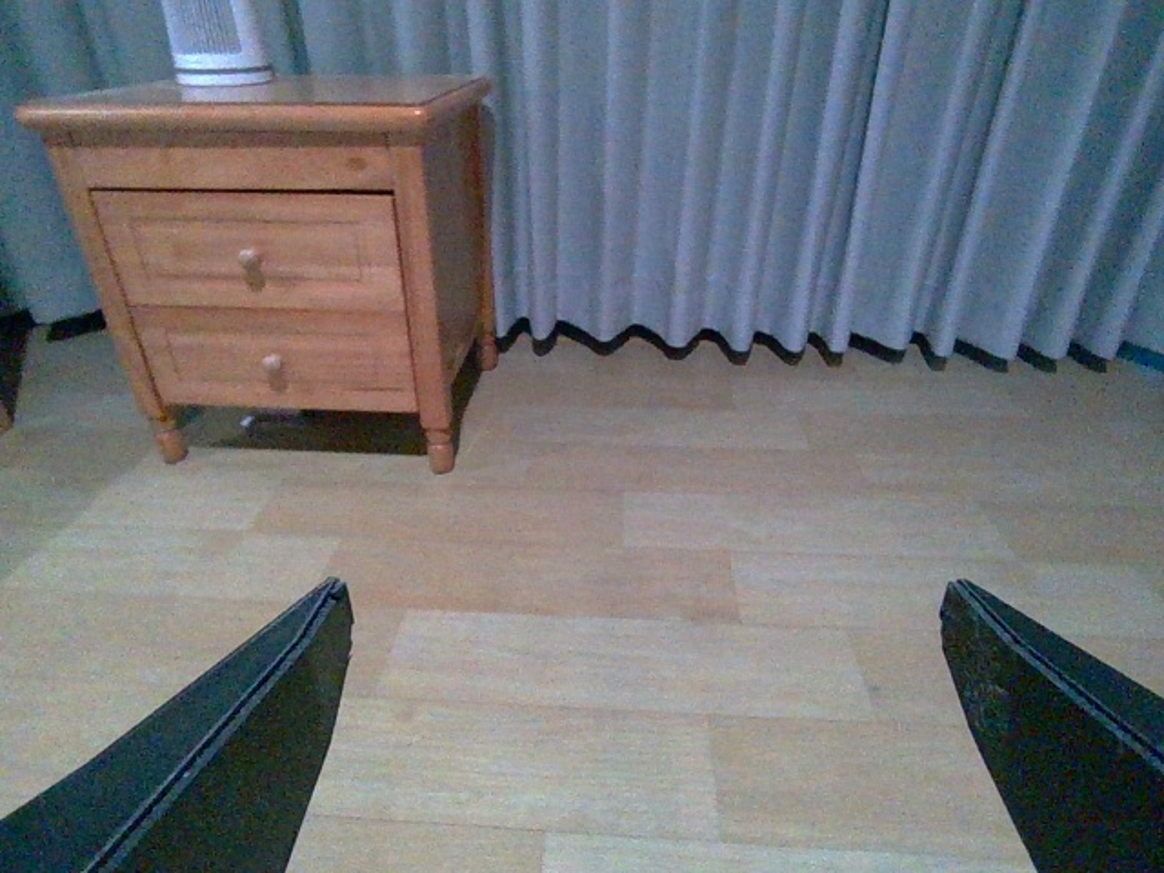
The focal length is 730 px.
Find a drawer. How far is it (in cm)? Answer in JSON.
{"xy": [184, 246], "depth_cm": 87.9}
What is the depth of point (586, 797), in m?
0.637
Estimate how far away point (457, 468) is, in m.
1.106
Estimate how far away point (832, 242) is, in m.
1.243
